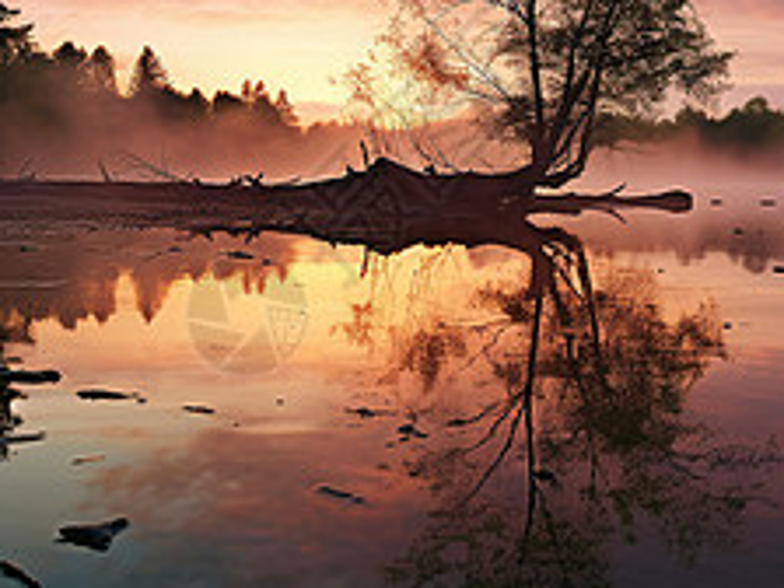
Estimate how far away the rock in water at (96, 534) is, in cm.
375.9
